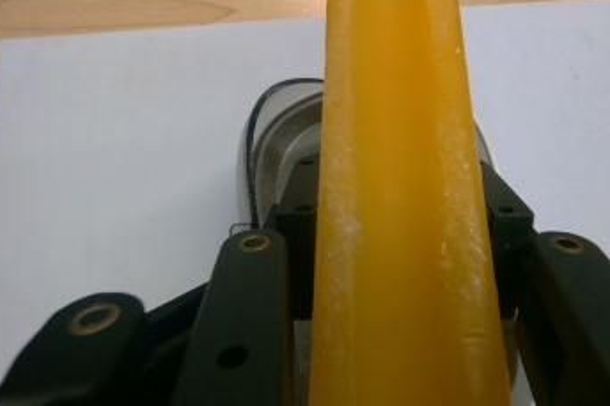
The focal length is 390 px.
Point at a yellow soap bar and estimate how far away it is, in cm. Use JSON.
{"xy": [408, 348], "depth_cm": 6.6}
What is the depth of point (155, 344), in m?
0.066
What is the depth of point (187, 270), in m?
0.153
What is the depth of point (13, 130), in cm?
16.0
